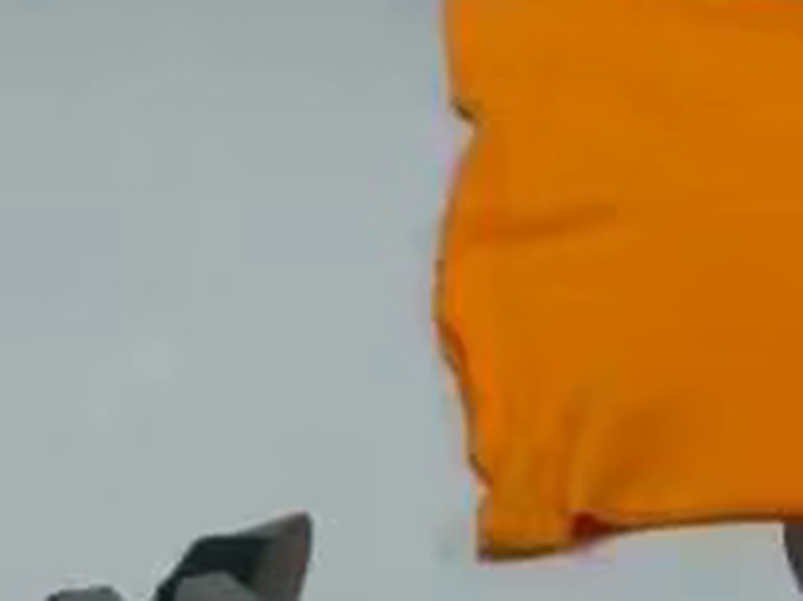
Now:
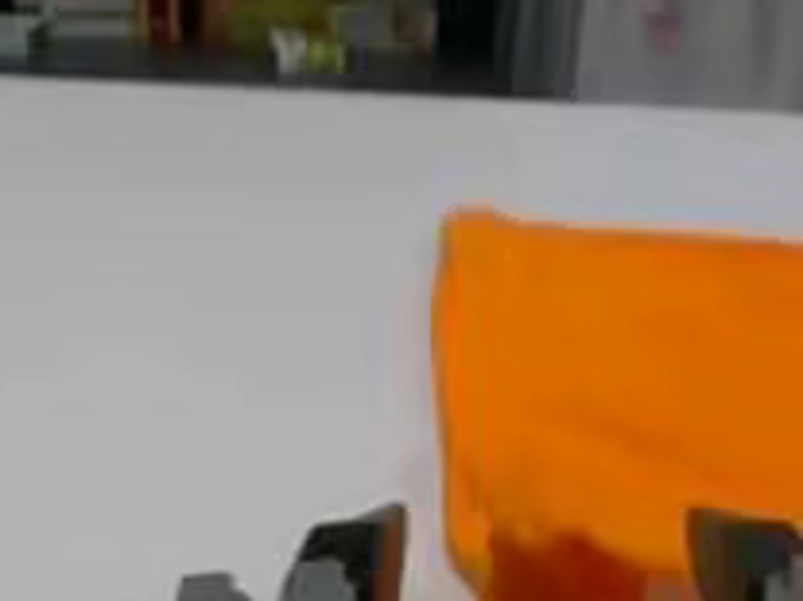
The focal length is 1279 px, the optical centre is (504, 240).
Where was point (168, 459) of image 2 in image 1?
[310, 145]
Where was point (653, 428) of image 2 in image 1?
[648, 138]
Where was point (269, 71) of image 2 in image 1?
out of view
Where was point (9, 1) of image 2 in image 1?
out of view
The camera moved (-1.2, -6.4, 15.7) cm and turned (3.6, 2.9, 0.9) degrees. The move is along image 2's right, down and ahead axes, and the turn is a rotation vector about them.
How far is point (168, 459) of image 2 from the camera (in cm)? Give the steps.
Match in image 1: (310, 145)
Lens distortion: small
Corrected for the turn = (310, 145) rotated by (-3.6, -2.9, -0.9) degrees = (243, 229)
Parallax in y = 229 − 459 = -230 px
Pixels from centre = 229 − 240 = -11 px
Depth = (focal length × move down − pixels from centre × move ahead) / parallax = (1279 × (-6.4) − (-11) × 15.7) / (-230) = (-8185.6 − (-172.7)) / (-230) = -8012.9 / (-230) = 34.8 cm
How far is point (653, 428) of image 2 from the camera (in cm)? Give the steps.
Match in image 1: (648, 138)
Lens distortion: small
Corrected for the turn = (648, 138) rotated by (-3.6, -2.9, -0.9) degrees = (581, 217)
Parallax in y = 217 − 428 = -211 px
Pixels from centre = 217 − 240 = -23 px
Depth = (focal length × move down − pixels from centre × move ahead) / parallax = (1279 × (-6.4) − (-23) × 15.7) / (-211) = (-8185.6 − (-361.1)) / (-211) = -7824.5 / (-211) = 37.1 cm
